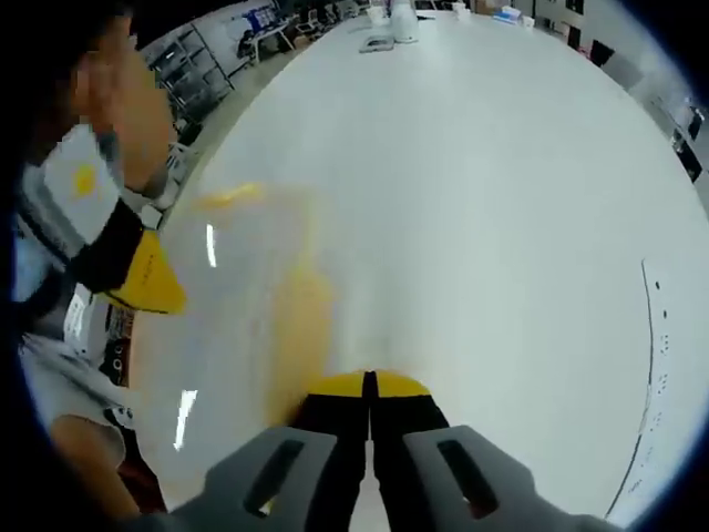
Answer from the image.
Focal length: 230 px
Camera-to-point at <516, 96> range? Round it. Don't use digits. Twenty-one centimetres
depth from camera for the point at <273, 112>
Round it. Don't use digits. Thirty centimetres
How much is the distance from the point at <516, 96> to the point at <268, 366>? Round it. Don't use digits. Forty-three centimetres
Say which is nearer to the lens: the point at <442, 407> or the point at <557, 181>. The point at <442, 407>
In terms of depth, which comes first from the camera: the point at <293, 236> or the point at <268, 366>? The point at <268, 366>
the depth at the point at <261, 222>? Round it. Don't use digits. Twenty centimetres
